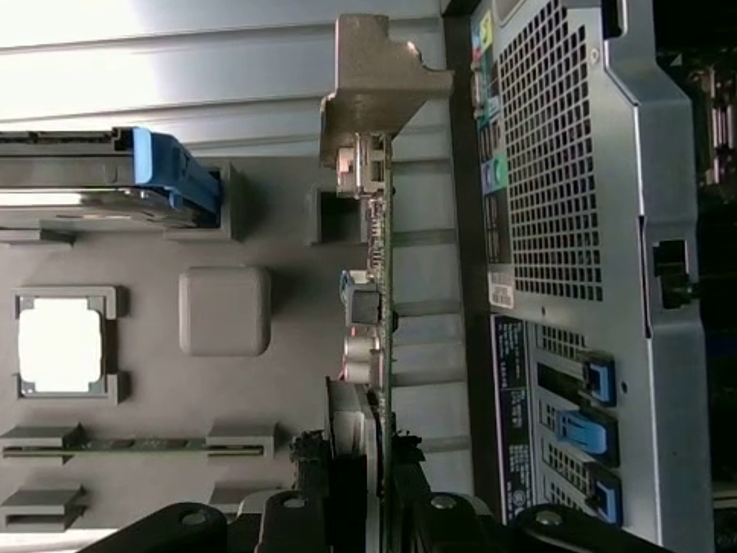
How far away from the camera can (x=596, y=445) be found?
0.21 metres

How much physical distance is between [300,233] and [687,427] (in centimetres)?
21.0

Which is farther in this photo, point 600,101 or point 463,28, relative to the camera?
point 463,28

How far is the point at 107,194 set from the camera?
180 millimetres

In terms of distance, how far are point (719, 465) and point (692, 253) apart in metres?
0.22

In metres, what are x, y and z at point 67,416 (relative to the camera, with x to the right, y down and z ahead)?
(-0.165, 0.077, 0.315)

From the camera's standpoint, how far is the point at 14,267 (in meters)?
0.32

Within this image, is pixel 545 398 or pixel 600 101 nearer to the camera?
pixel 600 101

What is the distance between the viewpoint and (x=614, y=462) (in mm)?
201

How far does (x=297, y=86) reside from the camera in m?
0.33

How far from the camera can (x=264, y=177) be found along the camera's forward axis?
329 millimetres

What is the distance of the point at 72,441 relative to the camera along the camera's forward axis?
306 mm

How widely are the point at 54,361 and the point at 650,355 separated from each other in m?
0.28

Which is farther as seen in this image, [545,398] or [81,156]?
[545,398]

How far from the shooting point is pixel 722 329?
0.34 m

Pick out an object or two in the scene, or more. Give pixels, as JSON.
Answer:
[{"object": "gpu", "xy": [372, 293]}]

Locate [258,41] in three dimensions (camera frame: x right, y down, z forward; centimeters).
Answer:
(-6.2, -13.1, 33.1)

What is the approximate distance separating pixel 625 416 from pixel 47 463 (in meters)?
0.27
